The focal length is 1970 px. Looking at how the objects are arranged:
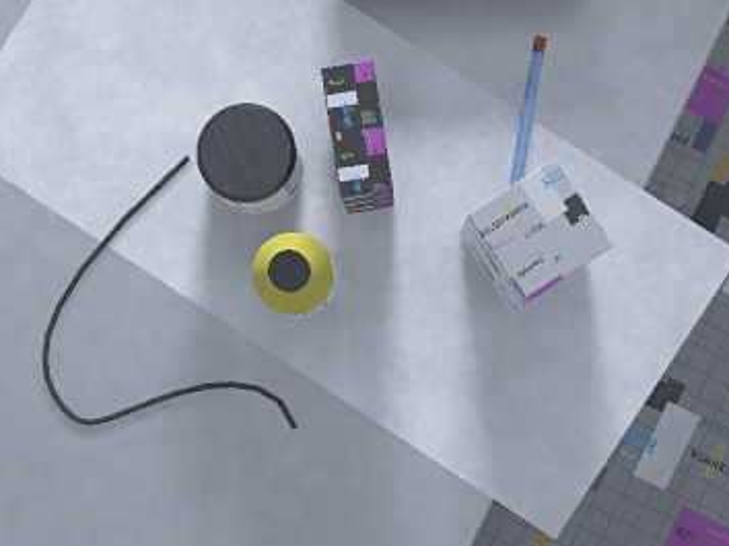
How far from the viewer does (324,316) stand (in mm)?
1542

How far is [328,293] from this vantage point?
144.9cm

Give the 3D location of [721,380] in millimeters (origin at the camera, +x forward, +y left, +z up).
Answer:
(2249, -402, -121)

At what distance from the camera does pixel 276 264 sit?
1.401 metres

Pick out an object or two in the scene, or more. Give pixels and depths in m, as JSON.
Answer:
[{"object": "box", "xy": [357, 137], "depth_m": 1.375}, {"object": "can", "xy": [250, 157], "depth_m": 1.439}]

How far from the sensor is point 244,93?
1.552 m

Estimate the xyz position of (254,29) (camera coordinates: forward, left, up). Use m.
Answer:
(1.554, 0.087, 0.192)

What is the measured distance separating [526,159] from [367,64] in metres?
0.216

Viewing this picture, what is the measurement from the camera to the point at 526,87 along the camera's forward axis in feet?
5.060

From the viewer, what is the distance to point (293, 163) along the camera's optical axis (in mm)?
1441

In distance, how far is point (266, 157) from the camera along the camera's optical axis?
4.720ft

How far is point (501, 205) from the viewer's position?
4.408 feet

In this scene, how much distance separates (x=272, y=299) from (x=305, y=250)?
0.044m
